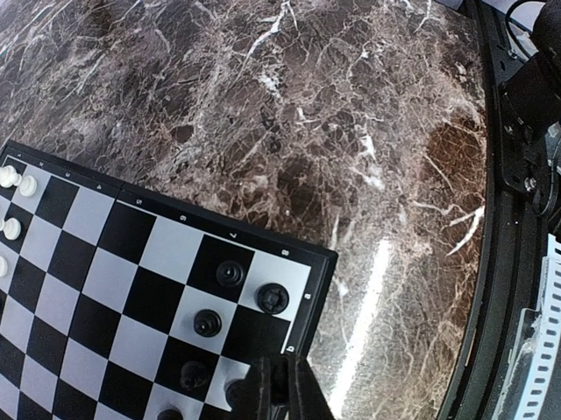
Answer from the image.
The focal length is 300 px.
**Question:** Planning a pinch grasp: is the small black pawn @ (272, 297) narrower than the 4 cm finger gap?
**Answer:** Yep.

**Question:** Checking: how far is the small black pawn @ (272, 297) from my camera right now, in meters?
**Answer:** 0.158

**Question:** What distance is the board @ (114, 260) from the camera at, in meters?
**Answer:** 0.164

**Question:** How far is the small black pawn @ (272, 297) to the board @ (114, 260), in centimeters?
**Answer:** 9.8

